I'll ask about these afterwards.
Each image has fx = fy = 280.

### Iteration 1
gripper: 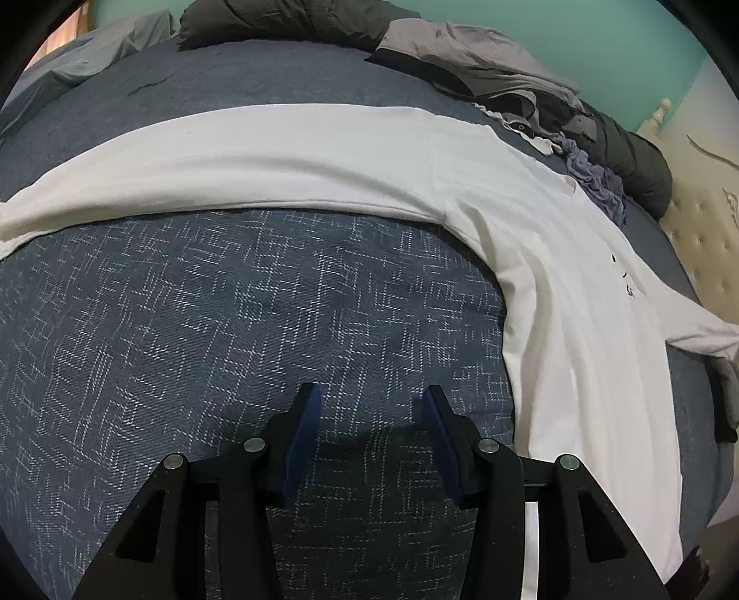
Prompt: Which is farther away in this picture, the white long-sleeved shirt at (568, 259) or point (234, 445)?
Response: The white long-sleeved shirt at (568, 259) is more distant.

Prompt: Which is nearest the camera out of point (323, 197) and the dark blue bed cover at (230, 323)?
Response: The dark blue bed cover at (230, 323) is the nearer one.

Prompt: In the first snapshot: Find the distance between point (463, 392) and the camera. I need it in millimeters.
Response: Maybe 139 mm.


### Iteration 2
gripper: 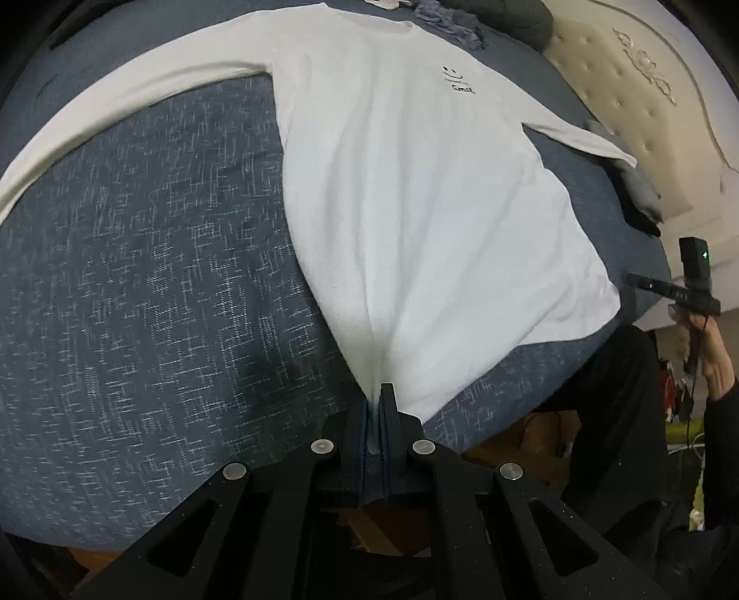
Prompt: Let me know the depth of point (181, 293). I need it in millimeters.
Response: I'd say 167 mm.


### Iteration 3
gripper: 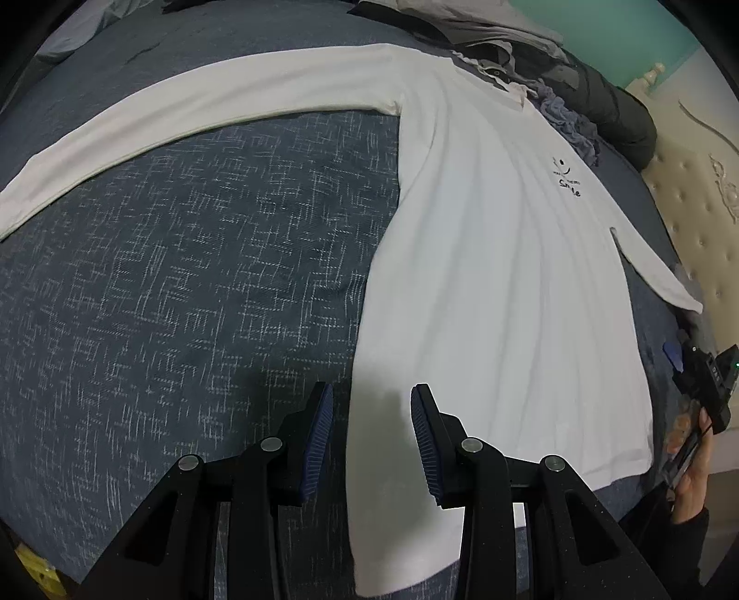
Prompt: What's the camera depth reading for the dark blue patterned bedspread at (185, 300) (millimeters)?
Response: About 149 mm.

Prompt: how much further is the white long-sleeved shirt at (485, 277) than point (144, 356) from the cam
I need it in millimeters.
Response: 95 mm behind.

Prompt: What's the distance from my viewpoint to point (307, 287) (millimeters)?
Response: About 177 mm from the camera.

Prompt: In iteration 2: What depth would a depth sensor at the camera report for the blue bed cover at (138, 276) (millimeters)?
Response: Around 155 mm.


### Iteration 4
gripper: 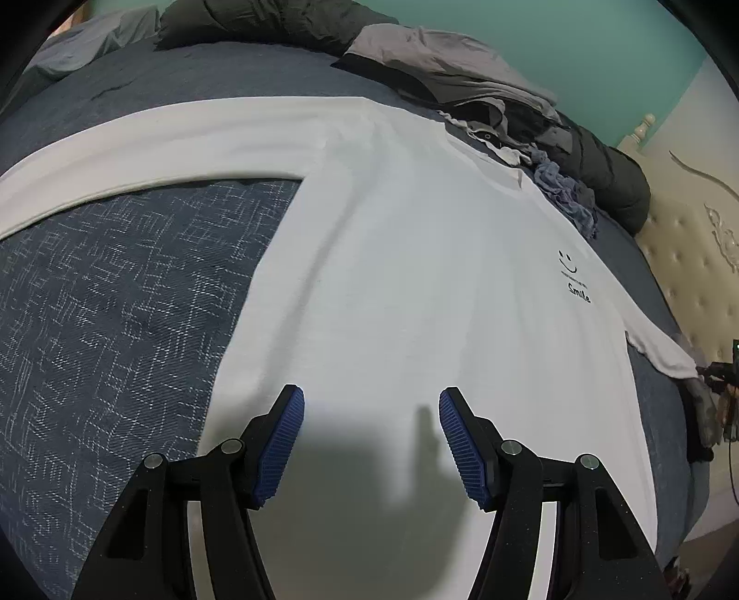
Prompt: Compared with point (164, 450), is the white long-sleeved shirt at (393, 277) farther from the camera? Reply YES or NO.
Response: YES

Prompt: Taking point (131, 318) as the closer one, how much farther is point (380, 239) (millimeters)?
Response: Around 82 mm, I think.

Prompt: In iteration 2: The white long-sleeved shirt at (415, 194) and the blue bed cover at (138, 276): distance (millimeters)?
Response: approx 241 mm

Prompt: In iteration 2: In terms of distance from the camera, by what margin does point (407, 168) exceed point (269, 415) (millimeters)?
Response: Point (407, 168) is 73 mm farther back.

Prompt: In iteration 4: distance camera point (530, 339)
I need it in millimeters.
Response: The depth is 203 mm.

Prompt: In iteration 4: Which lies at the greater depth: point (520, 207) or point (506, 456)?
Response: Farther: point (520, 207)

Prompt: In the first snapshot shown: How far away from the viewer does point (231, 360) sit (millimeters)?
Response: 112 mm from the camera.

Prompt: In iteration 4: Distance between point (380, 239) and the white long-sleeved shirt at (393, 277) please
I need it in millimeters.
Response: I'd say 30 mm.

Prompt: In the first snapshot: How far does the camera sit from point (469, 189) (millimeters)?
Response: Its depth is about 204 mm.

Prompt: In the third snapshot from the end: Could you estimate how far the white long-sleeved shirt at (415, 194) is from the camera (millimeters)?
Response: The depth is 242 mm.

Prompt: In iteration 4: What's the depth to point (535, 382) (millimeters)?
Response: I'd say 183 mm.

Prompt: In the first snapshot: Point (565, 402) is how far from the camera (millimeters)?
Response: Roughly 142 mm from the viewpoint.

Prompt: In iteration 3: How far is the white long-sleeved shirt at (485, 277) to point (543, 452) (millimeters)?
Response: I'd say 162 mm.

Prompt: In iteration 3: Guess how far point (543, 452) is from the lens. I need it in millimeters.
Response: It's roughly 193 mm from the lens.

